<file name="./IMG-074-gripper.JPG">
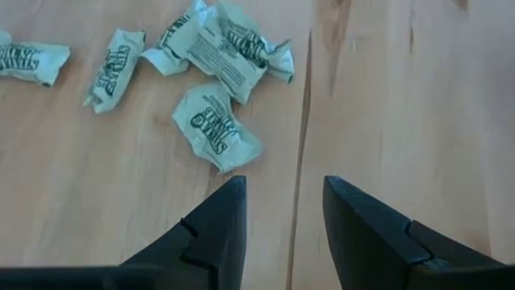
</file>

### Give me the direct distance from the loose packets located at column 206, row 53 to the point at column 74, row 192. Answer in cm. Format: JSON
{"estimate_cm": 9.9}

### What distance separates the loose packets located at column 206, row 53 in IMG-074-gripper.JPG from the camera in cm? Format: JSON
{"estimate_cm": 19.3}

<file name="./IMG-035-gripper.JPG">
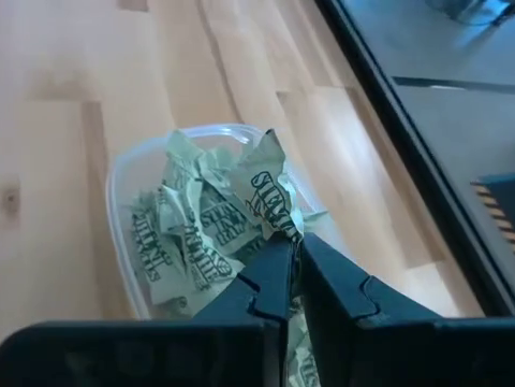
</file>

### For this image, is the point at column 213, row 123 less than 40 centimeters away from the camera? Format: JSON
{"estimate": true}

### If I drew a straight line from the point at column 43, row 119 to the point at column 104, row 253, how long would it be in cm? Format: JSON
{"estimate_cm": 9.2}

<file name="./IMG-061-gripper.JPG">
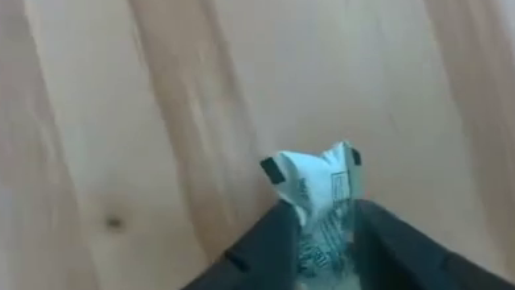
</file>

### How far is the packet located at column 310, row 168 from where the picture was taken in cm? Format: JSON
{"estimate_cm": 11.0}

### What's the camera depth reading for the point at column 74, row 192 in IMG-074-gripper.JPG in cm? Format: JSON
{"estimate_cm": 18.5}

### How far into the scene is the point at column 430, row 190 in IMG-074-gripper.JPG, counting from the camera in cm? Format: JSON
{"estimate_cm": 16.8}

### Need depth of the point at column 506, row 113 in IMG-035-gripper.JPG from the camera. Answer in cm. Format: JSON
{"estimate_cm": 216.9}

